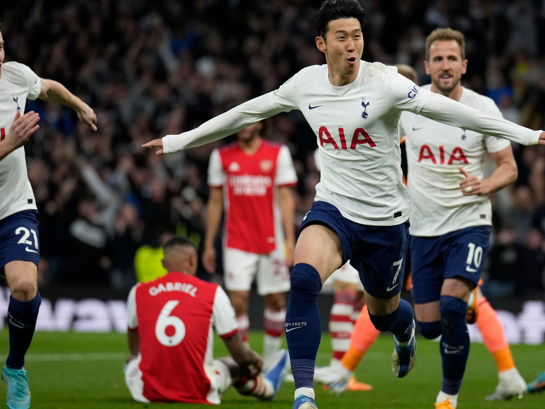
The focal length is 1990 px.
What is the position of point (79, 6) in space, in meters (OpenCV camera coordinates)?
(-4.52, -4.64, 46.72)

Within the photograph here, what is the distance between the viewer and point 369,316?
607 inches

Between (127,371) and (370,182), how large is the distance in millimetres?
4658

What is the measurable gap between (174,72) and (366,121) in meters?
31.0

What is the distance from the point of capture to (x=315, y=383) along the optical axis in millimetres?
19807

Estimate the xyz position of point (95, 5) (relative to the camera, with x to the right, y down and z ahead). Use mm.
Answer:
(-4199, -4724, 47250)

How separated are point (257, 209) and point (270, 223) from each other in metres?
0.24

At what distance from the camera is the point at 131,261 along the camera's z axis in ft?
114

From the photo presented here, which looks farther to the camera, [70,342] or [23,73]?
[70,342]

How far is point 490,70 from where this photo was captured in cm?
3667

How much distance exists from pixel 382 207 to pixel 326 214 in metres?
0.46

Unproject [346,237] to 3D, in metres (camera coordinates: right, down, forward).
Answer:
(0.45, 0.20, 12.18)

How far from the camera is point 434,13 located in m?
40.7

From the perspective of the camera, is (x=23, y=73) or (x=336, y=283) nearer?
(x=23, y=73)

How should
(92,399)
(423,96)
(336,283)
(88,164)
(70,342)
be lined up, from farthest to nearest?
(88,164)
(70,342)
(336,283)
(92,399)
(423,96)

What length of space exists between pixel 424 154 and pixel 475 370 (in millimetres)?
8402

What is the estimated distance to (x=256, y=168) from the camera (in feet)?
69.9

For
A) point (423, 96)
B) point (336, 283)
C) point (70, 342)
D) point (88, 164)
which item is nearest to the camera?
point (423, 96)

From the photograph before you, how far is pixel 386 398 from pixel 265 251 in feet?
13.6

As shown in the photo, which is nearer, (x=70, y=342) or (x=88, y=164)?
(x=70, y=342)

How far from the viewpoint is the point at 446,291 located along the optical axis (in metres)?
14.4

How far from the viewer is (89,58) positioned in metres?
44.9

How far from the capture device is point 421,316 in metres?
15.1
